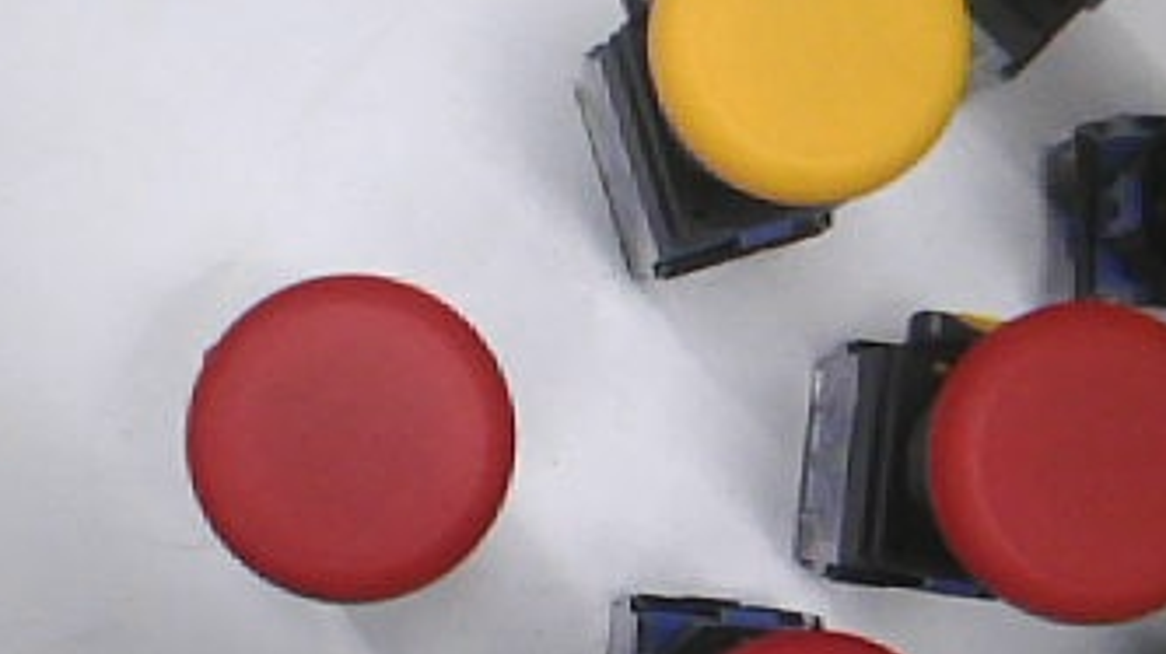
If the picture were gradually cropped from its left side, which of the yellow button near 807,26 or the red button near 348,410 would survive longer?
the yellow button
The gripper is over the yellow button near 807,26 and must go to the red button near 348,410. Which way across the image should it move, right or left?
left
